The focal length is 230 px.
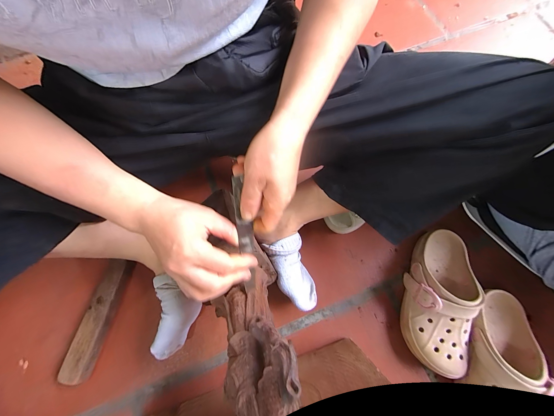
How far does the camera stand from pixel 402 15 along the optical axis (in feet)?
2.352

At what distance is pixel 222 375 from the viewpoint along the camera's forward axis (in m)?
0.435

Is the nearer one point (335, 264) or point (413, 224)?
point (413, 224)

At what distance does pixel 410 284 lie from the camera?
1.410 feet

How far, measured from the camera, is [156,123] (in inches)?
10.92

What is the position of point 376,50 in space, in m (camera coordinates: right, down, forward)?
(0.132, -0.208, 0.310)

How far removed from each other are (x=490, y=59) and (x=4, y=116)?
0.484 m

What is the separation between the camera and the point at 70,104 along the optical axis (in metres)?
0.297

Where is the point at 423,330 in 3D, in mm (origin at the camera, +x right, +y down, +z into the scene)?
(253, 212, 404)

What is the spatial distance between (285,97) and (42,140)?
0.242 metres

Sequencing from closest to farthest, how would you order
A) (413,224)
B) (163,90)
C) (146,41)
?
(146,41) → (163,90) → (413,224)

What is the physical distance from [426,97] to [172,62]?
0.260m

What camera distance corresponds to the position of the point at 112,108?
26.7 centimetres

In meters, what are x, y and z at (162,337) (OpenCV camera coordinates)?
(-0.188, 0.213, 0.384)

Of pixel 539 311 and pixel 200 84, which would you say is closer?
pixel 200 84

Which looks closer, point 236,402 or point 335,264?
point 236,402

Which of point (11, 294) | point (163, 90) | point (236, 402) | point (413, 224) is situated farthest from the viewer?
point (11, 294)

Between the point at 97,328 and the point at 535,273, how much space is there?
817 mm

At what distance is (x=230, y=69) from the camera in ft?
0.763

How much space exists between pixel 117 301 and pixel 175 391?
200 mm

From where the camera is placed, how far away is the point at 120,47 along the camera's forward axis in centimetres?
17.6

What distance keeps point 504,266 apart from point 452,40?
0.628m

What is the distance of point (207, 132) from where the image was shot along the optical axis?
28.8cm
